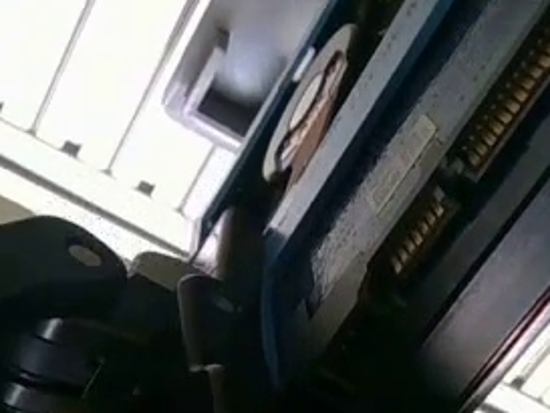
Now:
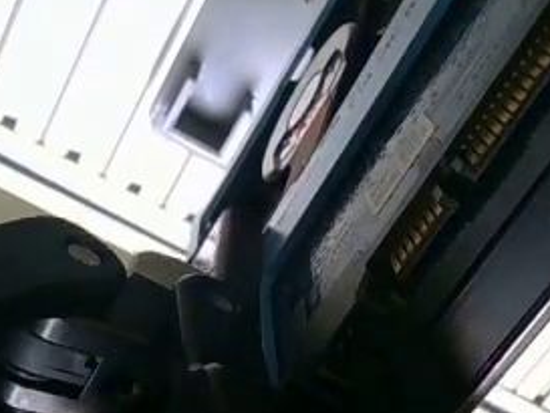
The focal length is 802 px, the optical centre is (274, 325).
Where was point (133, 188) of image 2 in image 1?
[144, 187]
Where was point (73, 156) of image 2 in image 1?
[72, 148]
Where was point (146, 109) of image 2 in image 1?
[159, 93]
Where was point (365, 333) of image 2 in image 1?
moved
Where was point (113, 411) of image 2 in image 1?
on the gripper
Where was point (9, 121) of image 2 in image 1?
out of view
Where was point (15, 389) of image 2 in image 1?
on the gripper
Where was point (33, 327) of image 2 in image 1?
on the gripper
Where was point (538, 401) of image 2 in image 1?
out of view
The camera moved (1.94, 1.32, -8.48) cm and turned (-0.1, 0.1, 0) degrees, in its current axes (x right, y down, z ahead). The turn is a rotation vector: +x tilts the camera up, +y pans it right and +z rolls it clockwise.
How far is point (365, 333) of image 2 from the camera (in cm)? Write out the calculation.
Match in image 1: it moved, so can't triangulate
Depth ~ 11.0 cm
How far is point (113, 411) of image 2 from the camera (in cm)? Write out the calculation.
Match in image 1: it moves with the camera, so can't triangulate
Depth ~ 11.2 cm
